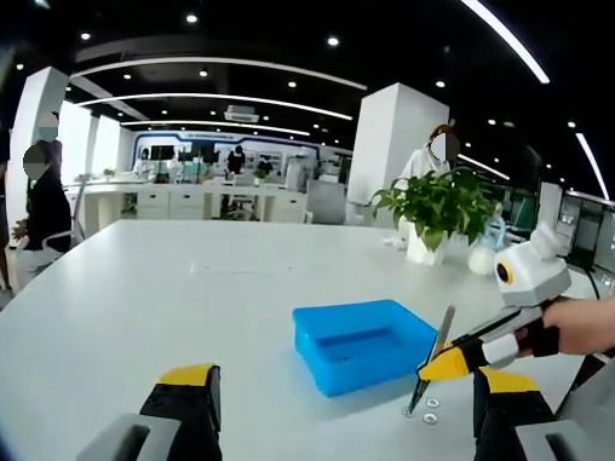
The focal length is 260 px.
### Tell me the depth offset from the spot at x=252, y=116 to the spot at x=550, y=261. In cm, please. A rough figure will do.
roughly -473 centimeters

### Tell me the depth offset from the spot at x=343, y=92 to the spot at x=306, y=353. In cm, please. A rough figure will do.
roughly -369 centimeters

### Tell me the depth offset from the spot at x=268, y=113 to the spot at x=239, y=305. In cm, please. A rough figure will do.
roughly -446 centimeters

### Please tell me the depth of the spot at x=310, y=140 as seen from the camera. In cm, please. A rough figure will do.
roughly 501 centimeters

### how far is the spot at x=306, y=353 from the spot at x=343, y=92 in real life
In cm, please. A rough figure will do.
roughly 453 centimeters

